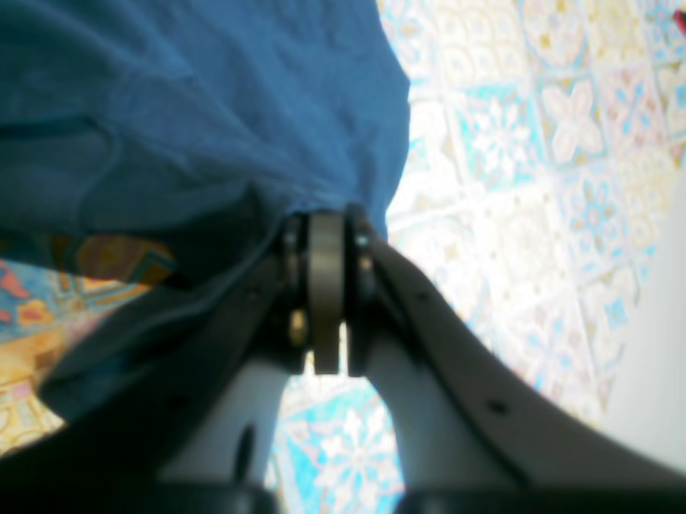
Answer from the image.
Distance of the spot at pixel (437, 398) from the lens (cm)? Digits only. 6.4
Is the gap between the camera and the spot at pixel (555, 274) smaller than 20 centimetres? no
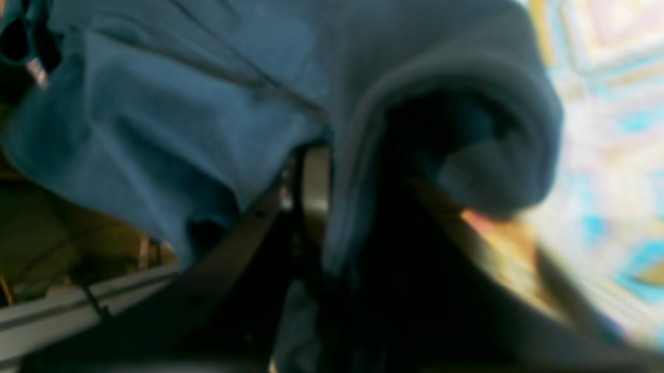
Distance of the spot at pixel (610, 295) from the lens (cm)? Digits only. 8.3
Is the gap between the camera and the spot at pixel (637, 18) smaller than 20 centimetres? yes
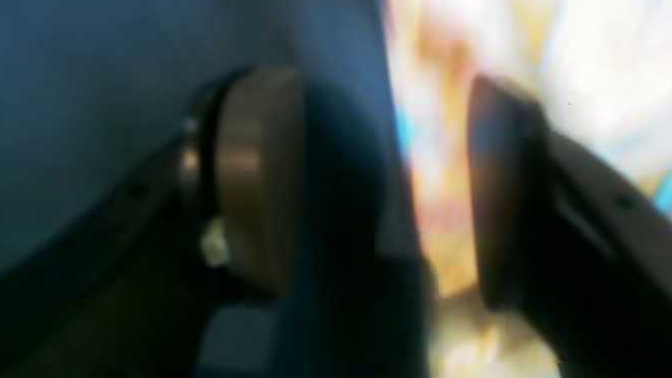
Distance of the spot at pixel (339, 79) from the lens (cm)? Digits only. 12.4
Is the gap between the camera and the spot at pixel (616, 232) smaller than 10 centimetres? yes
